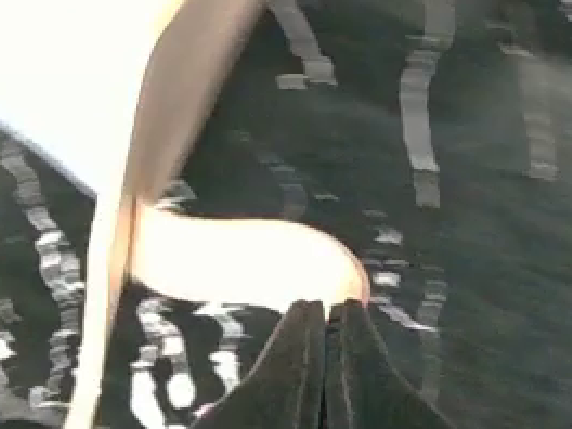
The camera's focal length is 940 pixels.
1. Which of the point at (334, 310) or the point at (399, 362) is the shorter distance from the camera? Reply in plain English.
The point at (334, 310) is closest.
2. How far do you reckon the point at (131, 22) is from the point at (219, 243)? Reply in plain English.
Looks like 89 mm.
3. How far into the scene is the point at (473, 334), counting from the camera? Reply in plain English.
About 242 mm from the camera.
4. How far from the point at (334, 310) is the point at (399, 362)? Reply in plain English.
Close to 128 mm.
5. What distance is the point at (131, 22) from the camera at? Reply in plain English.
Looks like 230 mm.
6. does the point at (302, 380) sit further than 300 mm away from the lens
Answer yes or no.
No.
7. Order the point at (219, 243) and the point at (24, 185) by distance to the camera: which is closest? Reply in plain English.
Going with the point at (219, 243).
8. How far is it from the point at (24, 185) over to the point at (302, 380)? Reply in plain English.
202 mm or so.
